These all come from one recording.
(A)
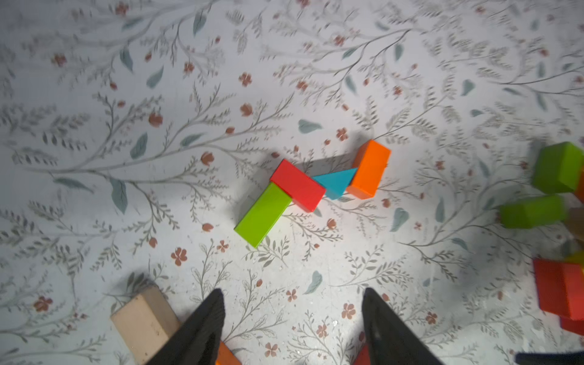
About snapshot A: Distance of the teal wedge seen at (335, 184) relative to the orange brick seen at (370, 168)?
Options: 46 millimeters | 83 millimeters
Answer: 46 millimeters
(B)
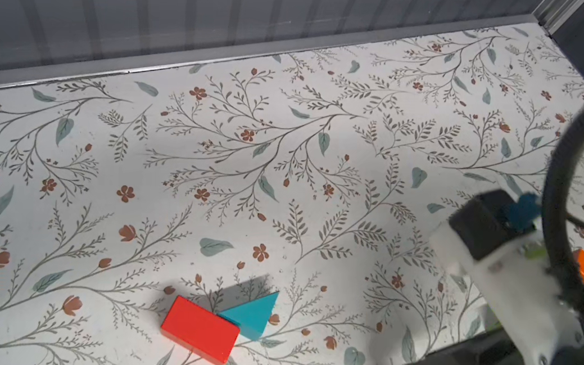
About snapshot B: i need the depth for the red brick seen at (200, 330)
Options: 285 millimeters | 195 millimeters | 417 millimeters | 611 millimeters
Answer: 285 millimeters
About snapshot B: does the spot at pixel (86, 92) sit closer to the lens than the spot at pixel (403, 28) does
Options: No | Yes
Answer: Yes
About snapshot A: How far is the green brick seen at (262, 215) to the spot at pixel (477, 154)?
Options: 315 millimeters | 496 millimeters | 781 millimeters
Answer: 315 millimeters
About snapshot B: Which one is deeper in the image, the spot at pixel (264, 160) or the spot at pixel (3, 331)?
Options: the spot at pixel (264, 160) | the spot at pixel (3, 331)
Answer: the spot at pixel (264, 160)
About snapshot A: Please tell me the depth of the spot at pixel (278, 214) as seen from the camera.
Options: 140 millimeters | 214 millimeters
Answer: 214 millimeters
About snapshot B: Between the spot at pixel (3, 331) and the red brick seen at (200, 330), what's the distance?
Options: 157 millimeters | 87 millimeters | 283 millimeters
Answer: 157 millimeters
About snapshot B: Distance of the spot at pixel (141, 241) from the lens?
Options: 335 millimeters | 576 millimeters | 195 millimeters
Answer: 335 millimeters
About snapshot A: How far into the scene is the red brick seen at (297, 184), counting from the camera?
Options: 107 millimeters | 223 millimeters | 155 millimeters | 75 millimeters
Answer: 223 millimeters
